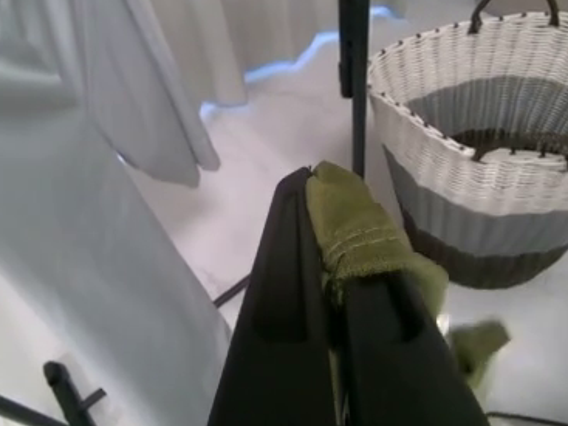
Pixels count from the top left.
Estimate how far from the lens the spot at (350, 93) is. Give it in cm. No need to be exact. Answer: about 83 cm
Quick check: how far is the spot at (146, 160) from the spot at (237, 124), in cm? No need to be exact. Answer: about 79 cm
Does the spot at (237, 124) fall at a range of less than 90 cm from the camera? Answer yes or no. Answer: no
